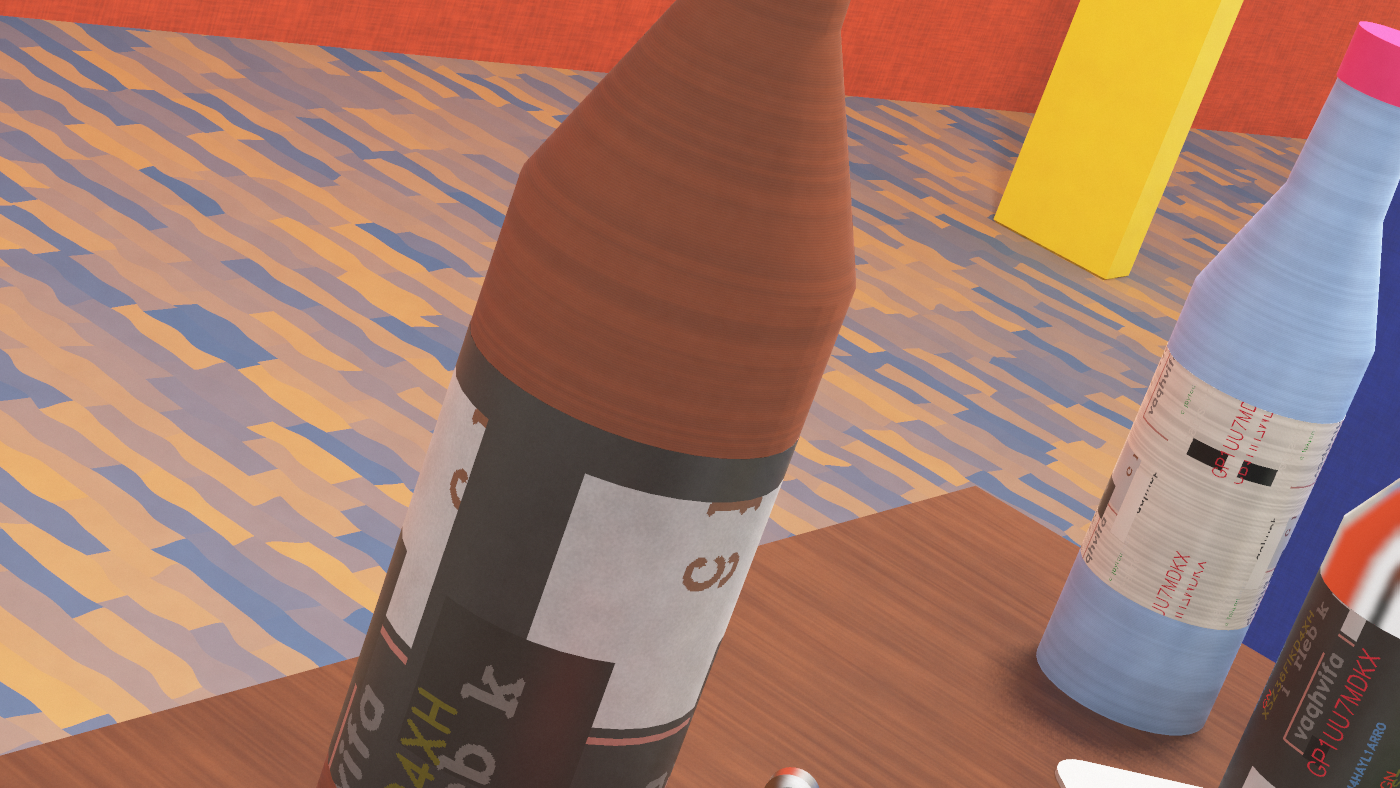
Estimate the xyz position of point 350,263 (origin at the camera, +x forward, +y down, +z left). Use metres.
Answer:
(3.076, -0.141, 0.377)

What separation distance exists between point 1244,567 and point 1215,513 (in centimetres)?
2.3

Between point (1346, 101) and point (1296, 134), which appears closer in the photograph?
point (1346, 101)

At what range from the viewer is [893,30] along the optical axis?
14.724ft

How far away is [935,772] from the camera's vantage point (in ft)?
2.758

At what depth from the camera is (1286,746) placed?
0.815 m

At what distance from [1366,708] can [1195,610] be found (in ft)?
0.360

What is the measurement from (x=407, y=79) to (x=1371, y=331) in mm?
2977

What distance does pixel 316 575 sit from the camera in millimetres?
2380

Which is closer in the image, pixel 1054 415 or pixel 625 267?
pixel 625 267

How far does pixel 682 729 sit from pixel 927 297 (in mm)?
3044

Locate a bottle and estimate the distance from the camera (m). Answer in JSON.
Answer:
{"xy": [1236, 423], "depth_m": 0.880}

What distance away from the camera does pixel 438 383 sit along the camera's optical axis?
9.352 ft

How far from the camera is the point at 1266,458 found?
883 millimetres

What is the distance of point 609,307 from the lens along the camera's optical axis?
0.580 meters

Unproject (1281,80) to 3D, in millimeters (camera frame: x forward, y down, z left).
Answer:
(5230, -575, -1067)

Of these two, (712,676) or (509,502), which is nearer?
(509,502)

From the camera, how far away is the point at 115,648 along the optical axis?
2159 millimetres
